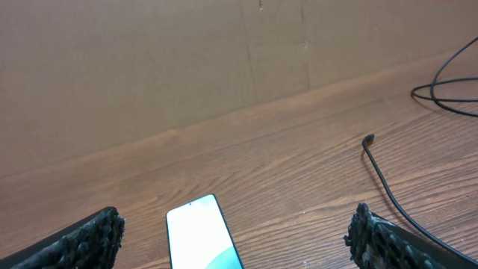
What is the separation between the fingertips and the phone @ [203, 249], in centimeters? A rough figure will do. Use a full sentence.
From the fingertips, the distance to the phone @ [203, 249] comes to 21 cm.
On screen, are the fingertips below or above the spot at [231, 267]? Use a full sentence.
The fingertips appear above the spot at [231, 267] in the 2D image.
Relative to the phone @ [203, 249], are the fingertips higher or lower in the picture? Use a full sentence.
In the picture, the fingertips appear higher than the phone @ [203, 249].
